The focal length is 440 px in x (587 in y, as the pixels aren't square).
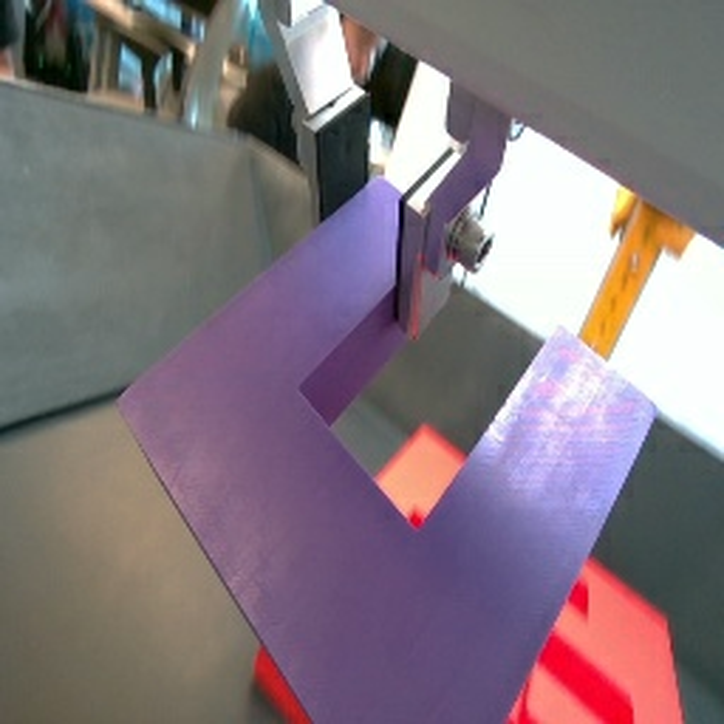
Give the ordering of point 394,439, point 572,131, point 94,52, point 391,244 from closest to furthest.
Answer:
point 572,131 → point 391,244 → point 394,439 → point 94,52

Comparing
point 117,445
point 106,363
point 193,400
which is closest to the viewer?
point 193,400

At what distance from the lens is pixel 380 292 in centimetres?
18.4

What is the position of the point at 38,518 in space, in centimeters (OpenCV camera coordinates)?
(-20.0, 7.5, 27.7)

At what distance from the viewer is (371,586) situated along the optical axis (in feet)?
0.439

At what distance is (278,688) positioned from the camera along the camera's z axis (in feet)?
0.828

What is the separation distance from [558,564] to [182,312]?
1.326 ft

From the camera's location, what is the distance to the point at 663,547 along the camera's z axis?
0.415 metres

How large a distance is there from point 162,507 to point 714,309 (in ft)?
1.809

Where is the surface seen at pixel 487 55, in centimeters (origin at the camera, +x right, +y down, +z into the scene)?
(3.0, -5.2, 9.9)

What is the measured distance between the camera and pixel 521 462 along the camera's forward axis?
153 mm

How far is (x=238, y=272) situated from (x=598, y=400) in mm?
440

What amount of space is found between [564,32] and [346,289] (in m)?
0.112

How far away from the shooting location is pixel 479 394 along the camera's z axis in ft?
1.588

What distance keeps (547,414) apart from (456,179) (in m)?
0.073

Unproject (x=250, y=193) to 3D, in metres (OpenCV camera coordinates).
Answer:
(-0.136, -0.165, 0.575)

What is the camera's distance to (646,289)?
0.499m

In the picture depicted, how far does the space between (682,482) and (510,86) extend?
434 mm

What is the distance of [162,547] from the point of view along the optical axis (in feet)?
0.974

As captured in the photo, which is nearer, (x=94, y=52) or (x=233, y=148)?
(x=233, y=148)

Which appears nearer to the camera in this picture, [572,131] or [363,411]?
[572,131]

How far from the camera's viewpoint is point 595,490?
15.0cm

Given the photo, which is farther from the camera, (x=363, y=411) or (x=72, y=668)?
(x=363, y=411)
